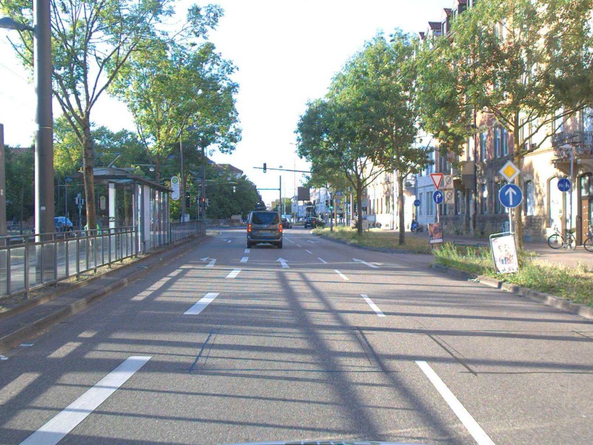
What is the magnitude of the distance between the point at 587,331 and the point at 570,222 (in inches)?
804

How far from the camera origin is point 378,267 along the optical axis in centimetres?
2002

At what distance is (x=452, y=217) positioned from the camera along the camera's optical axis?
4792cm

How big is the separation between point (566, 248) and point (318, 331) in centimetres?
2251

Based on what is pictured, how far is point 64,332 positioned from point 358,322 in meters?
4.26

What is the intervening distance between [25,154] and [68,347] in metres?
36.8

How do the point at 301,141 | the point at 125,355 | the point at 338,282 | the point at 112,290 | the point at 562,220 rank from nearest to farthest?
the point at 125,355 → the point at 112,290 → the point at 338,282 → the point at 562,220 → the point at 301,141

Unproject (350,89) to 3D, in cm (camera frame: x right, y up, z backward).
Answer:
(271, 633, -2979)

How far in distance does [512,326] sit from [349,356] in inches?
134

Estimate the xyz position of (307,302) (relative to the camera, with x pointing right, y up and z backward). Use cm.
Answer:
(20, -144, -1138)

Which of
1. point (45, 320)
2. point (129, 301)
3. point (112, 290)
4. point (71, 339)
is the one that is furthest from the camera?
point (112, 290)

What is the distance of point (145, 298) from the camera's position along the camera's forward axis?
1171 centimetres

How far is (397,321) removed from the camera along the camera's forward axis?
9.44 m

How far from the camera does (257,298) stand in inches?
461

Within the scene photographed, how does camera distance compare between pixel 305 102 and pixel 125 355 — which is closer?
pixel 125 355

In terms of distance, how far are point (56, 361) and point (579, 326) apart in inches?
289

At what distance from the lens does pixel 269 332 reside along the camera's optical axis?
26.9ft

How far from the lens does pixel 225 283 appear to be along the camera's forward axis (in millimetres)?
14446

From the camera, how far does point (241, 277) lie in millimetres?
16055

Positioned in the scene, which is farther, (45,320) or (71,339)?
(45,320)

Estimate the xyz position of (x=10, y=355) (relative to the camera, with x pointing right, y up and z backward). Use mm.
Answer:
(-3239, -1440, -6826)

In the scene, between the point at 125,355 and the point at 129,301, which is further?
the point at 129,301

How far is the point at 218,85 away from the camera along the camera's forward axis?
94.7ft
